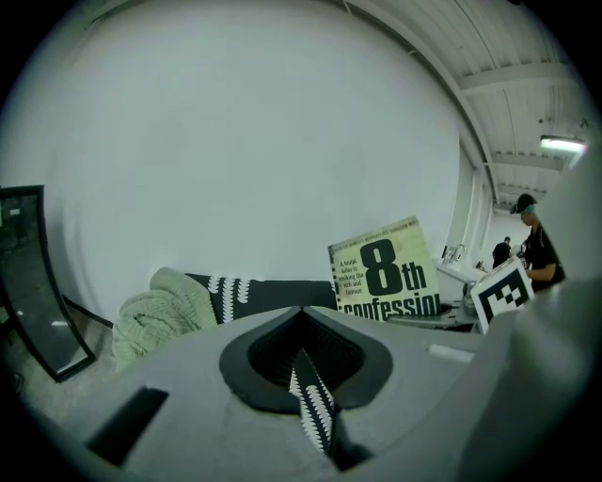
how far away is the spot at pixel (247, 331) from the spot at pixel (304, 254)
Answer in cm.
Best guess: 62.6 cm.

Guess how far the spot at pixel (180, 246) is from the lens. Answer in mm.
About 513 mm from the camera.

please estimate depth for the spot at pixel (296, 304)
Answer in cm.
It's roughly 66.4 cm from the lens.

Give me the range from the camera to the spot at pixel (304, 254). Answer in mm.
Around 692 mm.

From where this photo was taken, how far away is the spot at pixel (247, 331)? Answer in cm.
It's 6.8 cm away.

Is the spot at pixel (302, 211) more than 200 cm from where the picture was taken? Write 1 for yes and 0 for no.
0

